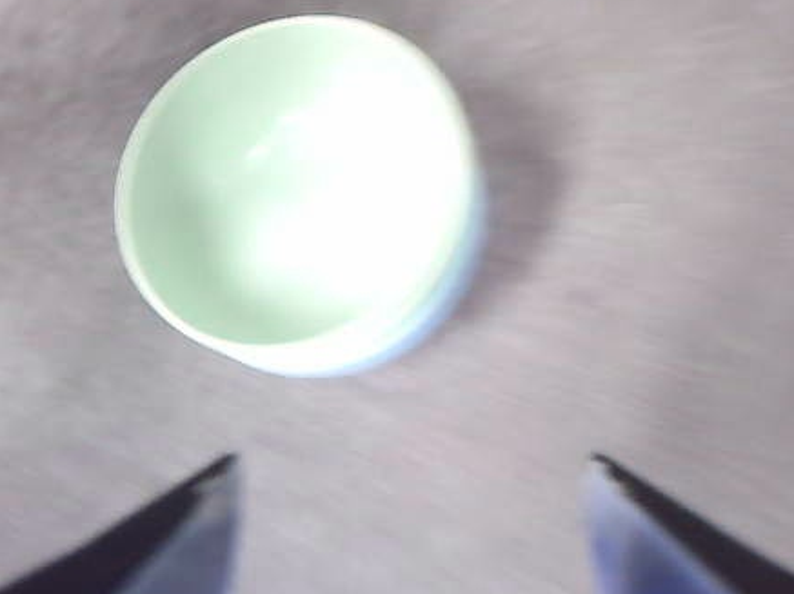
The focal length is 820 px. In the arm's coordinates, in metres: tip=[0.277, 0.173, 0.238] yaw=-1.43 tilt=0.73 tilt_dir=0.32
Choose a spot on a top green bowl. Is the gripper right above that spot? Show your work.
Top green bowl: pixel (297, 188)
Where the gripper would land: (496, 574)
Gap right in the image ≈ -0.089 m
Gap up in the image ≈ 0.172 m
Image right, in the arm's axes = (cos(yaw), sin(yaw)) = (cos(-1.43), sin(-1.43)) = (0.140, -0.990)
Image up, in the arm's axes = (-sin(yaw), cos(yaw)) = (0.990, 0.140)
Move = gap right * image right + gap up * image up = -0.089 * (0.140, -0.990) + 0.172 * (0.990, 0.140) = (0.158, 0.112) m
New position = tip + move = (0.277, 0.173) + (0.158, 0.112) = (0.435, 0.285) m
Distance to move = sqrt(0.158^2 + 0.112^2) = 0.194 m
Lined up (within 0.02 m)? 0.194 >= 0.02, so no
